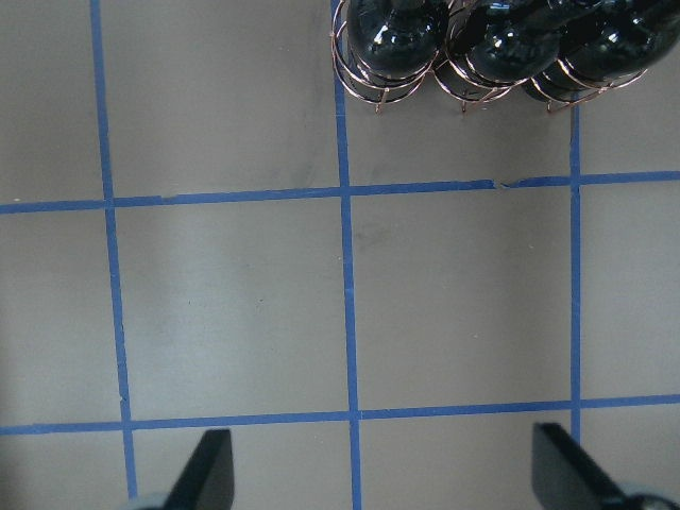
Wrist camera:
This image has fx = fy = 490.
To grasp the bottle @ x=397, y=36, the jaws have to slide right.
The camera is separated from the bottle @ x=397, y=36 by 12.6 inches.
The gripper, to aim squarely at the bottle @ x=397, y=36, must move in the image up.
